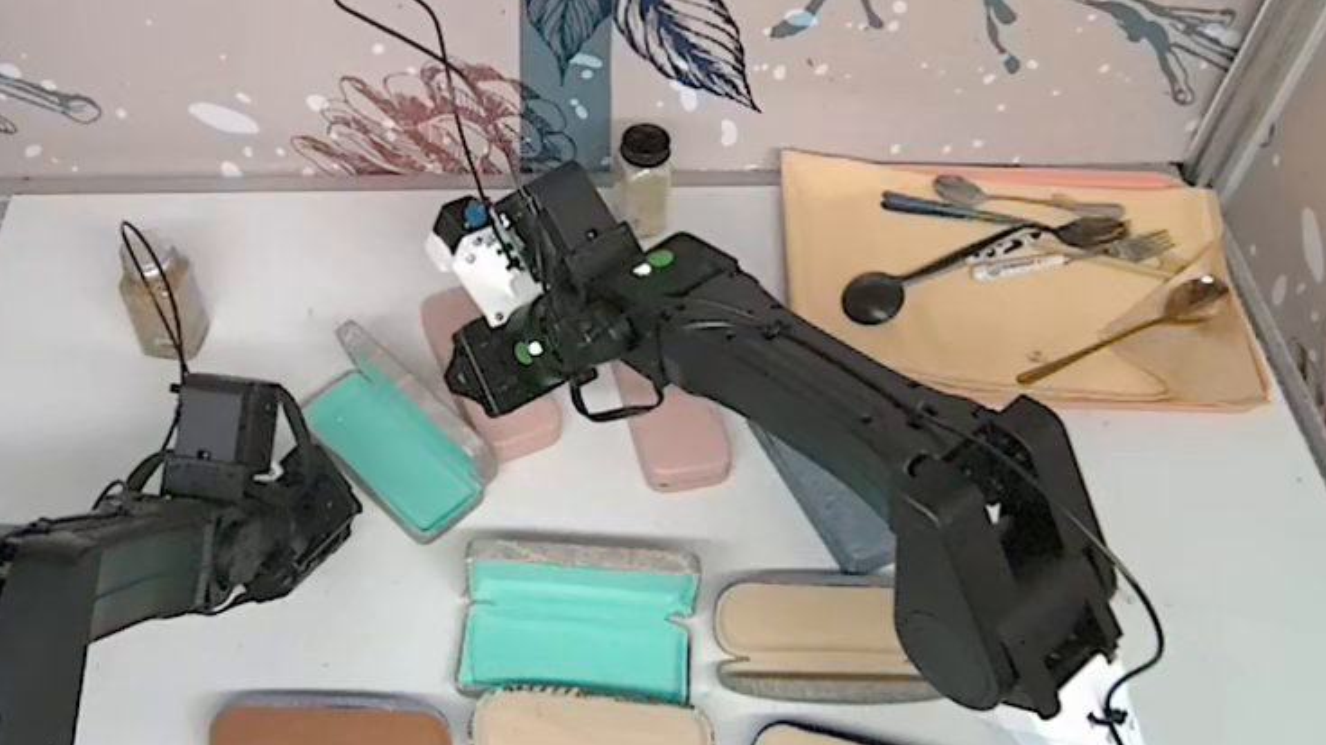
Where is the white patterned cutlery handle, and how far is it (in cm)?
(1020, 253), 115.9 cm
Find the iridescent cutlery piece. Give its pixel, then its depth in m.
(948, 210), 1.204 m
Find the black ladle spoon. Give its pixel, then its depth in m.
(872, 296), 1.140 m
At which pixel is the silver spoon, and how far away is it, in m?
(949, 188), 1.209 m
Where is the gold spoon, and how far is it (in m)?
(1200, 294), 1.112 m
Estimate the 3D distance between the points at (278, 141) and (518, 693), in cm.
60.9
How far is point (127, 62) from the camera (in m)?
1.175
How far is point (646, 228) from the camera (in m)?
1.181
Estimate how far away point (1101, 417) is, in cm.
106.5
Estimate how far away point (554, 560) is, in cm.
89.3
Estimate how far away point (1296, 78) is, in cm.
115.1
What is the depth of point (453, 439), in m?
0.964
